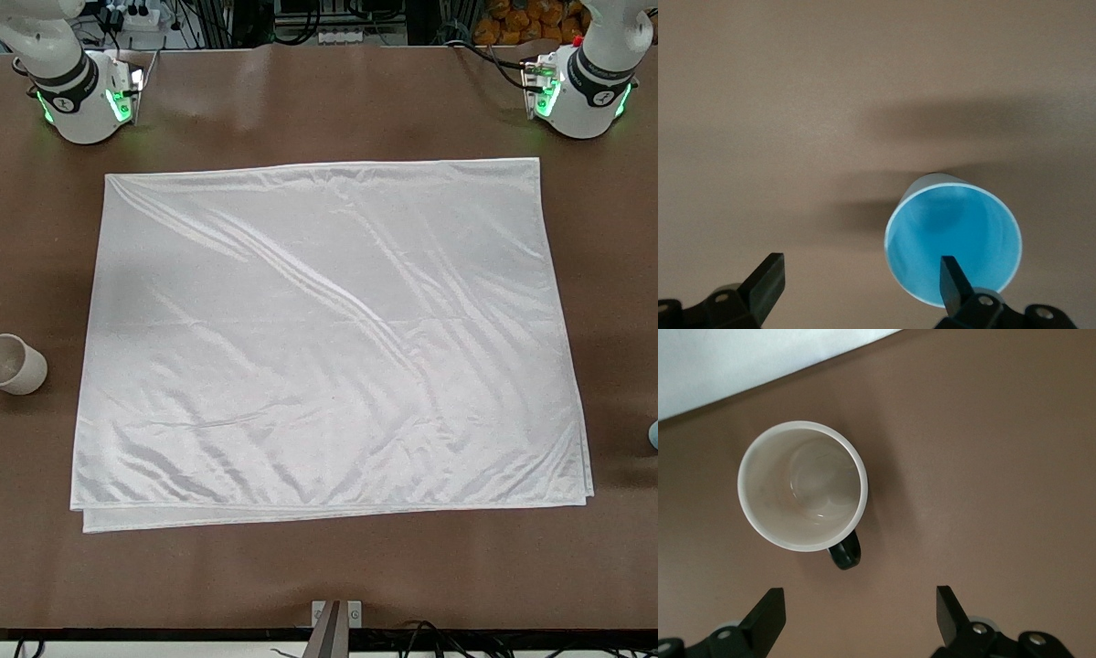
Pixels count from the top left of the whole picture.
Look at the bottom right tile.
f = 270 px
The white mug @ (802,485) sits 14.9 centimetres from the gripper's fingertips.
